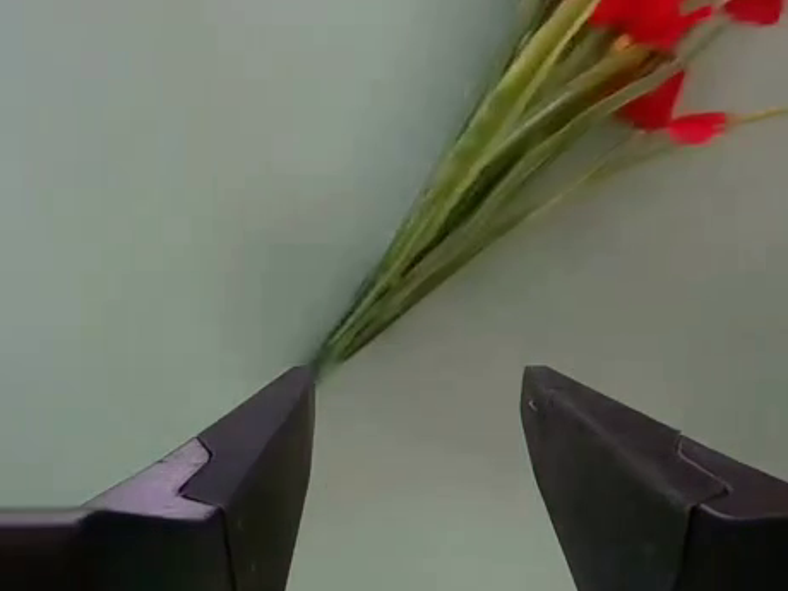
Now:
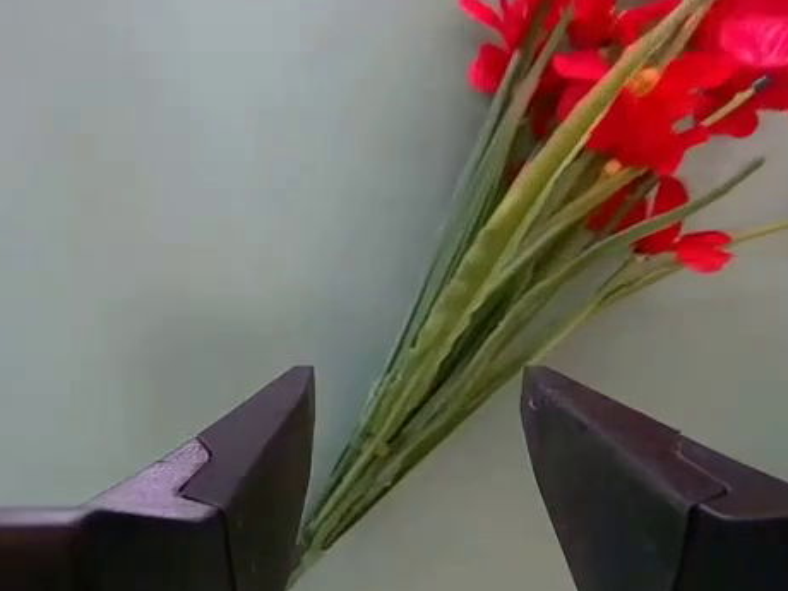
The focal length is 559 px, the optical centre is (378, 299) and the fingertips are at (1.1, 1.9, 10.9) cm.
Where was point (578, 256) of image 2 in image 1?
[578, 117]
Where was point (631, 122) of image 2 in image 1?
out of view
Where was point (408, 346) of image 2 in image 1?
[422, 194]
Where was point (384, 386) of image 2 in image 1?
[399, 229]
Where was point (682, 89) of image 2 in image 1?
out of view
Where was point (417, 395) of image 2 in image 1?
[428, 235]
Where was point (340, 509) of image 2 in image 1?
[356, 328]
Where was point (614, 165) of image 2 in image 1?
[624, 40]
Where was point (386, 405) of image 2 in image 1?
[399, 244]
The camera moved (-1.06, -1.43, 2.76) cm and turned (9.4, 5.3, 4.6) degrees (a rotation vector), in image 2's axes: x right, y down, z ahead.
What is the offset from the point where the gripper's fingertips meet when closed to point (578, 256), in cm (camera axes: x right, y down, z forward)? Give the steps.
In image 1: (578, 117)
Lens distortion: small
Without the rotation = (578, 117) rotated by (-9.4, -5.3, -4.6) degrees = (504, 205)
Shift in x = 504 − 578 = -74 px
Pixels from centre = 504 − 378 = 126 px
Depth = (focal length × move right − pixels from centre × move ahead) / shift = (559 × (-1.06) − 126 × 2.76) / (-74) = (-592.54 − 347.76) / (-74) = -940.3 / (-74) = 12.7 cm
Right of the camera = (x − centre x) × depth / focal length = (578 − 378) × 12.7 / 559 = 4.5 cm
Down from the camera = (y − centre y) × depth / focal length = (256 − 299) × 12.7 / 559 = -1.0 cm
Offset = (right, down, depth) − fingertips = (4.5, -1.0, 12.7) − (1.1, 1.9, 10.9) = (3.4, -2.9, 1.8) cm
Between the fingers? no
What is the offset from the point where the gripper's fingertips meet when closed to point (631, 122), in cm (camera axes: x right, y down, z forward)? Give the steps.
In image 1: out of view, so can't triangulate
Depth ≈ 12.3 cm
Right of the camera = (x − centre x) × depth / focal length = (631 − 378) × 12.3 / 559 = 5.6 cm
Down from the camera = (y − centre y) × depth / focal length = (122 − 299) × 12.3 / 559 = -3.9 cm
Offset = (right, down, depth) − fingertips = (5.6, -3.9, 12.3) − (1.1, 1.9, 10.9) = (4.5, -5.8, 1.4) cm
Between the fingers? no
